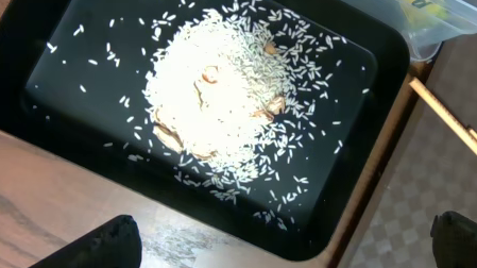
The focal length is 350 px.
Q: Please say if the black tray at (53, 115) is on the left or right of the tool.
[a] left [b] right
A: a
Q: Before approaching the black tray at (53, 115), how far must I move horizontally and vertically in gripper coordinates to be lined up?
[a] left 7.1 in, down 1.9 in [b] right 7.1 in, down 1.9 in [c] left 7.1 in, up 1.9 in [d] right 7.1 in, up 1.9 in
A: a
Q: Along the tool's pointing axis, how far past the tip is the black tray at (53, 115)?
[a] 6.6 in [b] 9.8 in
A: a
